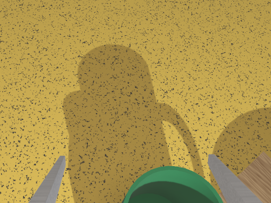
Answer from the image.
- estimated depth of point (240, 94): 37.6 cm
- 3D distance between point (106, 166) and point (240, 94): 19.5 cm
- spatial distance point (141, 168) to point (227, 26): 25.3 cm
- greater camera distance (point (141, 168), point (227, 26)): point (227, 26)
- depth at point (128, 63): 37.6 cm
